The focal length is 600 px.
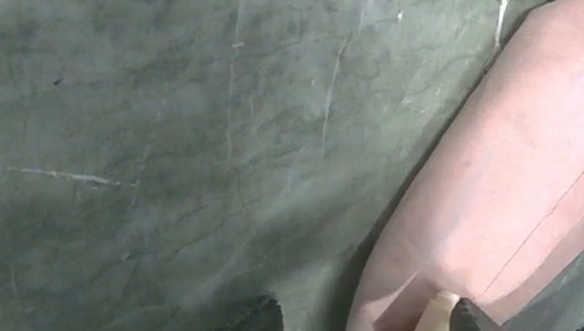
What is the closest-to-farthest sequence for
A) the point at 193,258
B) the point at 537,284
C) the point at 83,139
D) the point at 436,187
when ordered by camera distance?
the point at 83,139 → the point at 193,258 → the point at 436,187 → the point at 537,284

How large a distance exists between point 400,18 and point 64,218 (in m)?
0.080

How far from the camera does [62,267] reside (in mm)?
119

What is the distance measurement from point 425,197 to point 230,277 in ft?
0.178

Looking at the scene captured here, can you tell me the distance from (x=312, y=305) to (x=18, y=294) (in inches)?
2.79

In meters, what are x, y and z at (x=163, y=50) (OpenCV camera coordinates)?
(-0.022, -0.020, 0.112)

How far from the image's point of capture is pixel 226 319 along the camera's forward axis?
0.145 metres

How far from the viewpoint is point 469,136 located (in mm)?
153

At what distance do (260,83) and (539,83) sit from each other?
0.077 m

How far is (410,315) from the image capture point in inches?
6.46

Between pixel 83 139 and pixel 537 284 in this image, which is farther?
pixel 537 284

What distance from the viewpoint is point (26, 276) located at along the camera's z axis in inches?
4.58

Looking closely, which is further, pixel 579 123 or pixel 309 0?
pixel 579 123

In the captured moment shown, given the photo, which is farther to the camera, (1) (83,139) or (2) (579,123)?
(2) (579,123)

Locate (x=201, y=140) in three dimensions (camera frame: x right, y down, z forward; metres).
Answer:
(-0.017, -0.005, 0.123)

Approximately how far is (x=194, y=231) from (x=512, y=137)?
0.087 m

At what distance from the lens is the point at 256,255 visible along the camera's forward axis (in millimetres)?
142

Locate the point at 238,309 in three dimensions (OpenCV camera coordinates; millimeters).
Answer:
(-13, 35, 146)

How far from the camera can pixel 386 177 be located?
154 mm

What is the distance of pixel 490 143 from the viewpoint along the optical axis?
15.4 centimetres

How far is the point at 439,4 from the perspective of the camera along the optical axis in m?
0.139

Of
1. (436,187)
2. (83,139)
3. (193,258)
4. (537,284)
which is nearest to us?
(83,139)

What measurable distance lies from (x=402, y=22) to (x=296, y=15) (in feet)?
0.090
